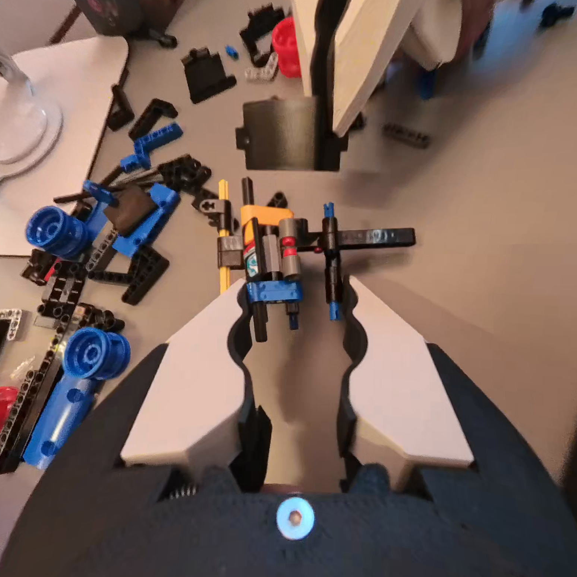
* **the spot at (368, 395) z distance from camera:** 7.3 cm.
* **the spot at (557, 93) z-depth:** 17.8 cm.
* **the spot at (137, 281) / the spot at (125, 99) distance:** 17.4 cm.
* **camera range to the spot at (137, 281):** 20.2 cm.
* **farther-by the spot at (63, 32) vs the spot at (435, 191):** 16.6 cm.
